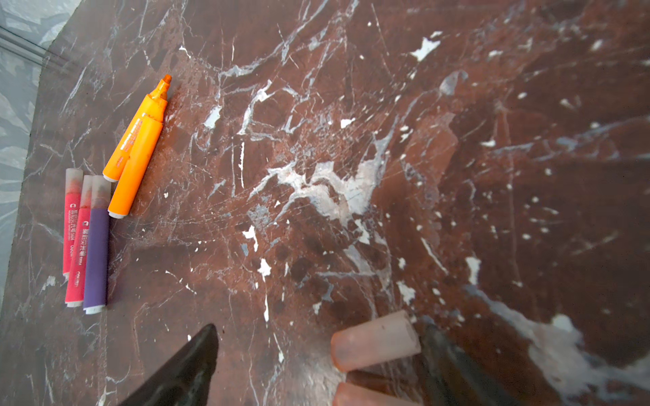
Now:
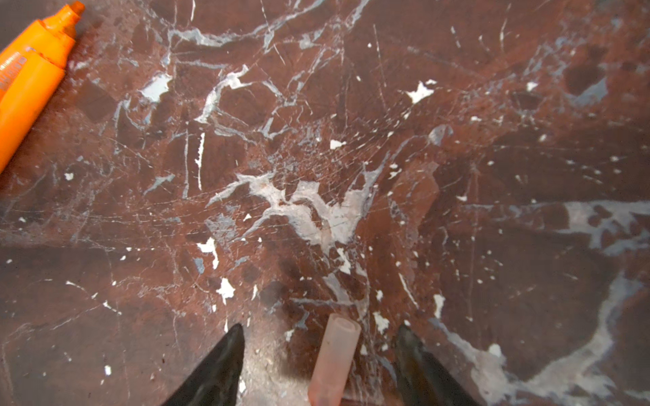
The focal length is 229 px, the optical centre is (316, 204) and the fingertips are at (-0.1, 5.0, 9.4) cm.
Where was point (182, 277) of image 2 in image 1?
[234, 260]
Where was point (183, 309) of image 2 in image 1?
[235, 288]
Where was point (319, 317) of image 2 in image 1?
[342, 289]
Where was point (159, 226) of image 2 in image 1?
[217, 221]
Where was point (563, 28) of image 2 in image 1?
out of view
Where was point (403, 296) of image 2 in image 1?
[428, 262]
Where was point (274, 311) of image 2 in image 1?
[303, 285]
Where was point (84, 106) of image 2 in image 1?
[173, 144]
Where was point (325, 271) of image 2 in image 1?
[345, 244]
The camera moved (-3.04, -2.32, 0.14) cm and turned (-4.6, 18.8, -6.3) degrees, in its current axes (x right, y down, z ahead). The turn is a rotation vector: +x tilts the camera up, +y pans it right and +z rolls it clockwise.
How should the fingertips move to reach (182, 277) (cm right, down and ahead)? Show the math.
In image 1: (234, 260)
Lens distortion: small
With the camera's turn undone = (234, 260) rotated by (4.6, -18.8, 6.3) degrees = (130, 234)
Disparity in x = 130 - 182 = -52 px
Pixels from centre = 130 - 316 = -186 px
Depth = (focal length * move right - pixels from centre * move ahead) / disparity = (229 * (-3.04) - (-186) * 0.14) / (-52) = (-696.16 - (-26.04)) / (-52) = -670.12 / (-52) = 12.9 cm
Right of the camera ~ -7.5 cm
Down from the camera ~ 3.8 cm
From the fingertips = (right, down, depth) - fingertips = (-7.5, 3.8, 12.9) - (-0.1, 5.0, 9.4) = (-7.4, -1.2, 3.5) cm
If I closed now, would that point be between the fingertips? no
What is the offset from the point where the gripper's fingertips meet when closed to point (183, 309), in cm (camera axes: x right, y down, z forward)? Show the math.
In image 1: (235, 288)
Lens distortion: small
With the camera's turn undone = (235, 288) rotated by (4.6, -18.8, 6.3) degrees = (129, 267)
Disparity in x = 129 - 183 = -54 px
Pixels from centre = 129 - 316 = -187 px
Depth = (focal length * move right - pixels from centre * move ahead) / disparity = (229 * (-3.04) - (-187) * 0.14) / (-54) = (-696.16 - (-26.18)) / (-54) = -669.98 / (-54) = 12.4 cm
Right of the camera ~ -7.2 cm
Down from the camera ~ 5.3 cm
From the fingertips = (right, down, depth) - fingertips = (-7.2, 5.3, 12.4) - (-0.1, 5.0, 9.4) = (-7.1, 0.3, 3.0) cm
If I closed now, would that point be between the fingertips? no
